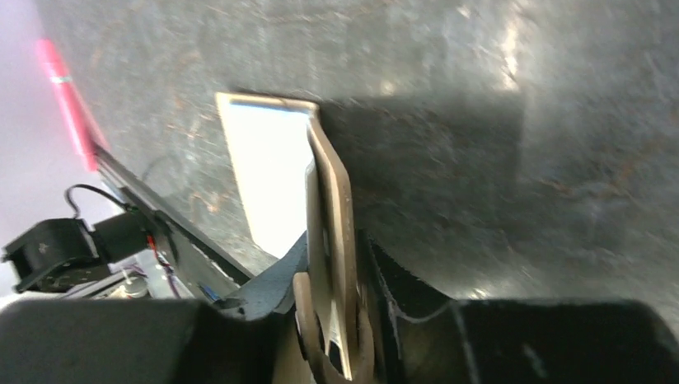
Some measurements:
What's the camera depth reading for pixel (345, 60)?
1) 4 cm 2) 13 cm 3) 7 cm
2

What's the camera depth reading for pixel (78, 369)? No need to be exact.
3 cm.

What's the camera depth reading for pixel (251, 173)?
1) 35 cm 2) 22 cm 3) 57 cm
2

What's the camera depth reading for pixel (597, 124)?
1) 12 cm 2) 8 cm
2

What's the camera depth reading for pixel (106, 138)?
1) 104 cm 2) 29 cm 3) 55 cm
3

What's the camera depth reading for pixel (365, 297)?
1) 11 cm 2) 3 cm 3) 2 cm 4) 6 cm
1

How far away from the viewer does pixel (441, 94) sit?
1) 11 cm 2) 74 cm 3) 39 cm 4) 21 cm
1

